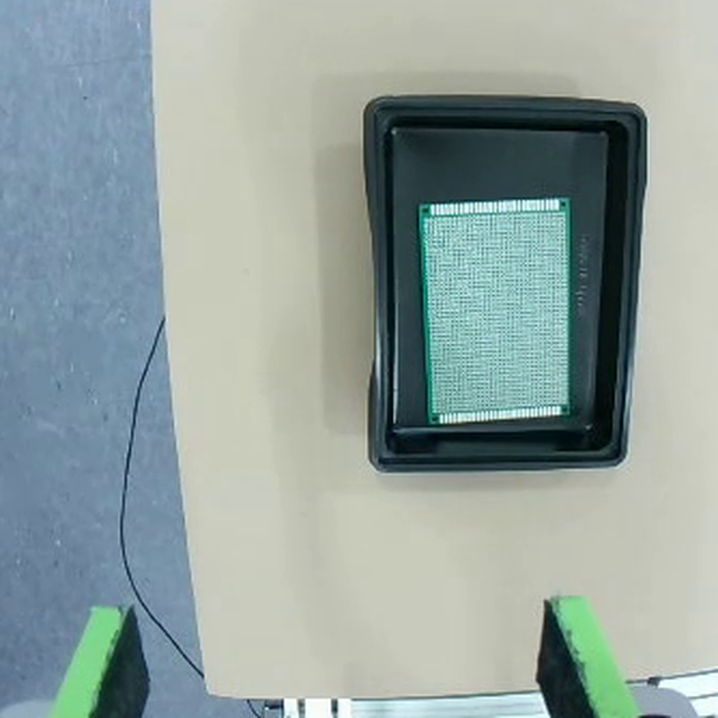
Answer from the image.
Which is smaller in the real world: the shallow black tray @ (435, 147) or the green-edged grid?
green-edged grid

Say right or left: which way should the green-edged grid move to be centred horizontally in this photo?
left

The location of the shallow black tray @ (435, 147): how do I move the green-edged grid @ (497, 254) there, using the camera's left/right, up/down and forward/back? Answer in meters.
left 0.034, up 0.053 and back 0.016

